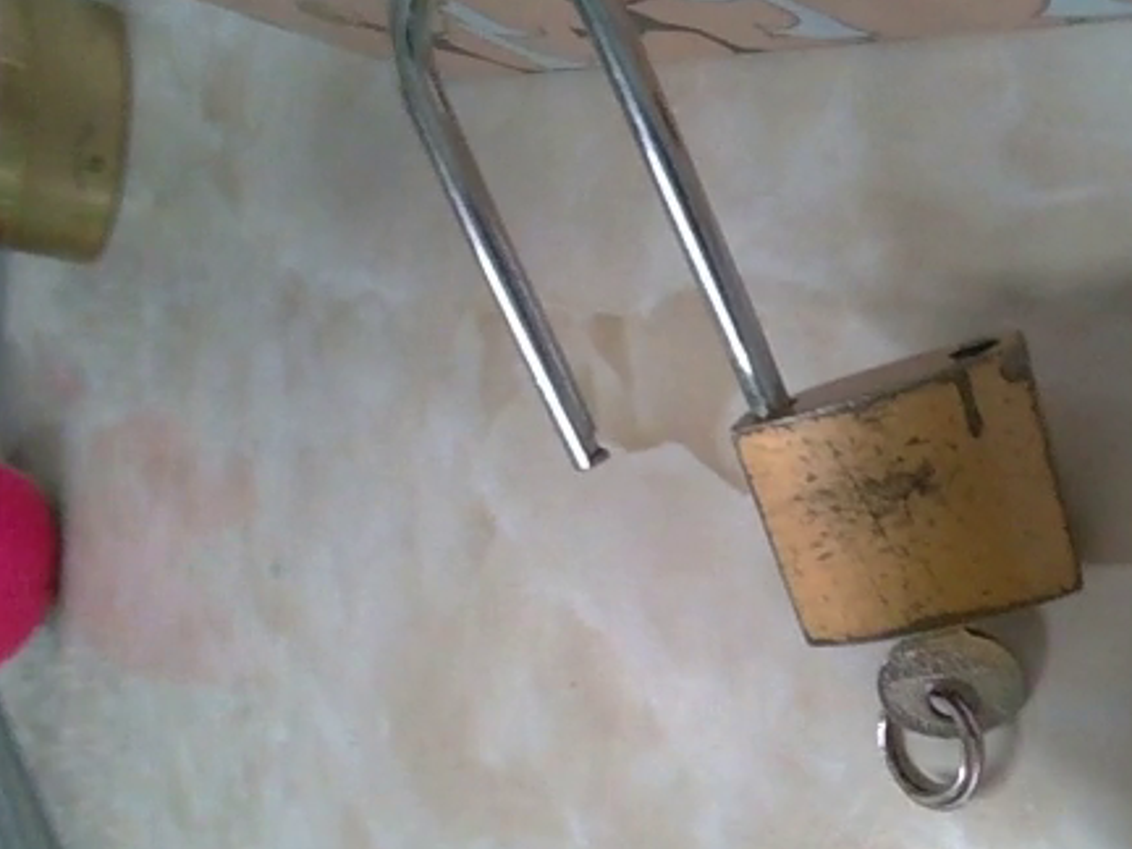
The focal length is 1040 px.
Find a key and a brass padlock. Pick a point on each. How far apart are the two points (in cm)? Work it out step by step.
Key: pixel (947, 682), depth: about 11.9 cm
Brass padlock: pixel (907, 512), depth: about 10.0 cm
Gap in the image plane: about 2.0 cm
Depth gap = 11.9 - 10.0 = 1.9 cm
Straight-line distance = sqrt(gap in the image plane^2 + depth gap^2) = sqrt(2.0^2 + 1.9^2) = 2.8 cm
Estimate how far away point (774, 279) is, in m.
0.139
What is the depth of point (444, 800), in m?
0.204
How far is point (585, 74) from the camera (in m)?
0.170
